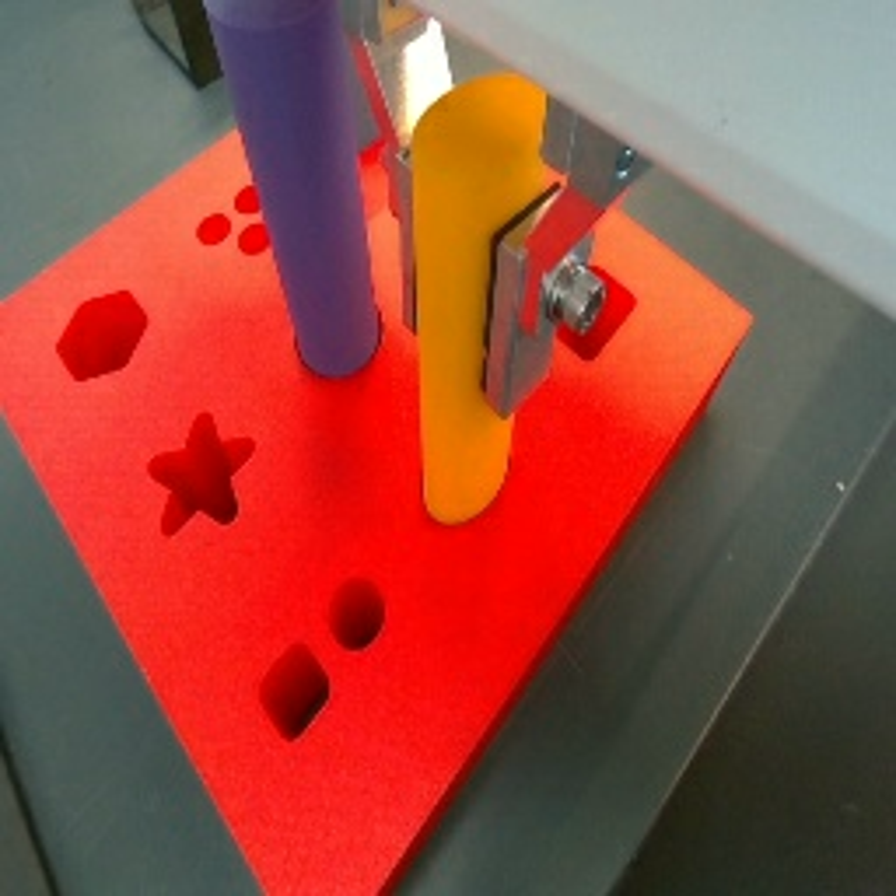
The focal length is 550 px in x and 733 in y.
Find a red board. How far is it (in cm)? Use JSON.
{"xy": [330, 659], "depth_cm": 16.9}
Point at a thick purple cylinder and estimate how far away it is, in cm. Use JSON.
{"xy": [285, 64], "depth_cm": 13.1}
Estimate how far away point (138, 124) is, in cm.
35.5
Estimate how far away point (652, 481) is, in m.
0.199
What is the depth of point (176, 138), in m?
0.349
